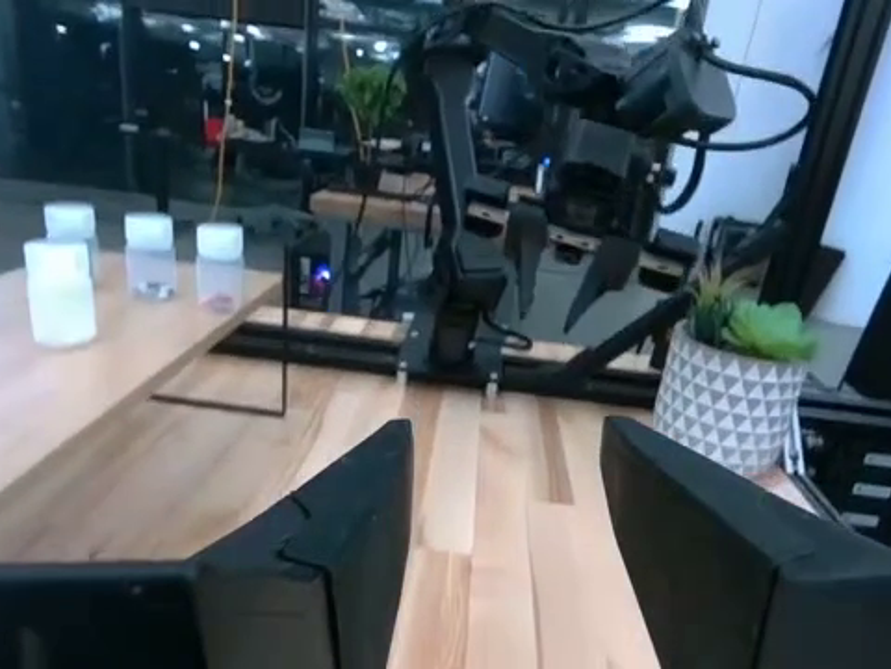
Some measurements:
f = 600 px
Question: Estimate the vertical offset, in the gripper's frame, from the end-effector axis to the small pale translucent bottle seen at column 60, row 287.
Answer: Move 3.4cm down.

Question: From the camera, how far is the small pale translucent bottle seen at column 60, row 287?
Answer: 34.9cm from the camera.

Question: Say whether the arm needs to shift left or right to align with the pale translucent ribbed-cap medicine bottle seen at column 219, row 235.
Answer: Left, I think.

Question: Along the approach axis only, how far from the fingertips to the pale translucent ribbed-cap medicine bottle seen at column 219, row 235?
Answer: About 34.4cm along the axis.

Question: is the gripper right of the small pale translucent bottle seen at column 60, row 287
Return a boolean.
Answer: True

